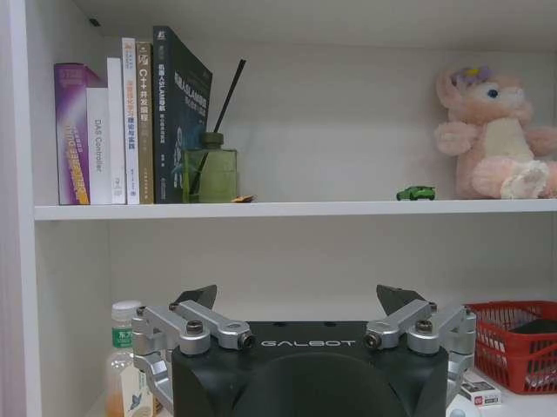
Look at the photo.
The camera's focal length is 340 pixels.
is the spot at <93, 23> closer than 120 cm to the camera yes
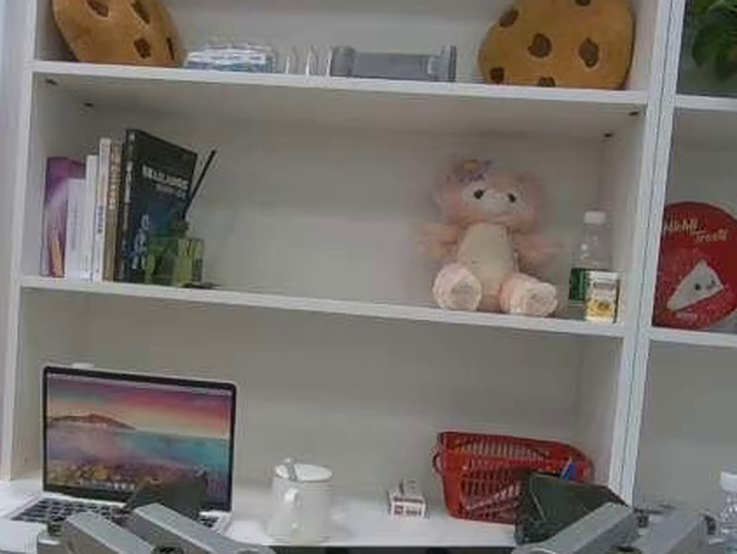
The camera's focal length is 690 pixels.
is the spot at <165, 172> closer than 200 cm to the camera yes
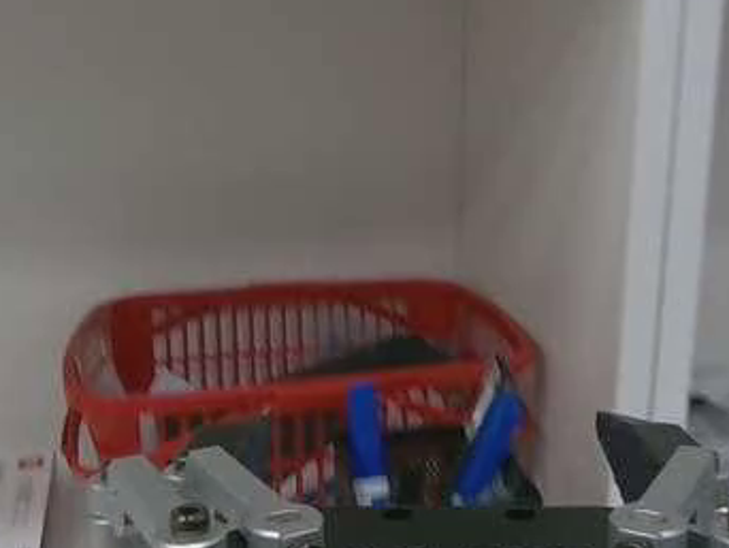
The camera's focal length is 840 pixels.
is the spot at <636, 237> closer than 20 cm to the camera no
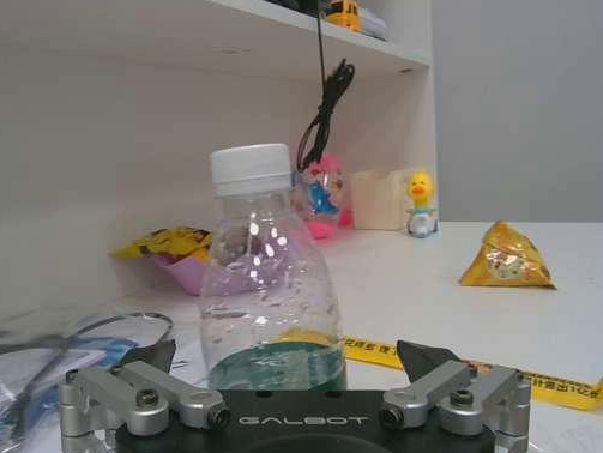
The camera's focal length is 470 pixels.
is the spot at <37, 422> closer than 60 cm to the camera yes
